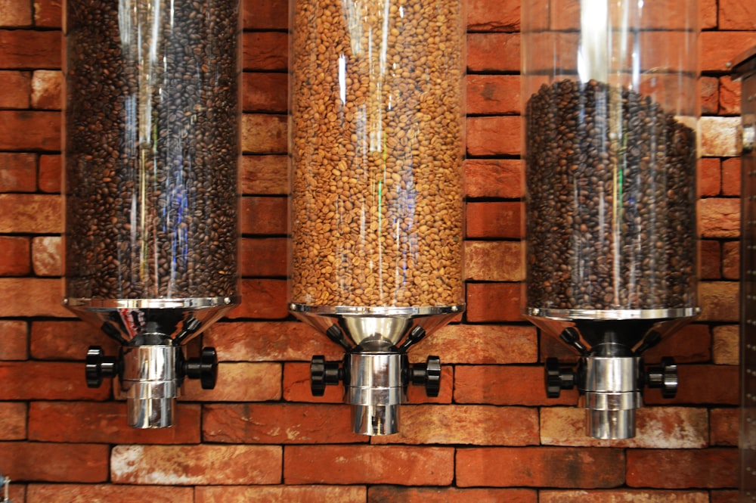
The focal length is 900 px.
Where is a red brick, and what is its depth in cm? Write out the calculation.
Location: (540, 467)
Endpoints: (457, 467), (623, 468)
Span in pixels = √((623 - 457)² + (468 - 467)²) = 166 px
Physical span ≈ 21.5 cm
Depth = focal length × physical span / span in pixels = 900 × 21.5 / 166 = 116.6 cm
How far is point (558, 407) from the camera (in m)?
1.16
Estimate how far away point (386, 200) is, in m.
0.98
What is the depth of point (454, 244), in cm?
101.2
